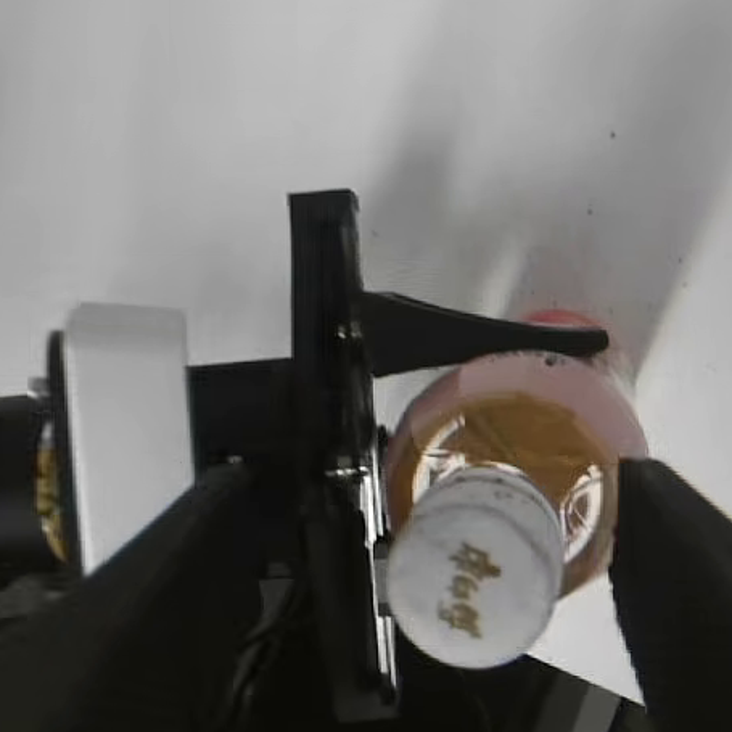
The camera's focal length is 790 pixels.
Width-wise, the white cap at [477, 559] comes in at 2.6 centimetres.
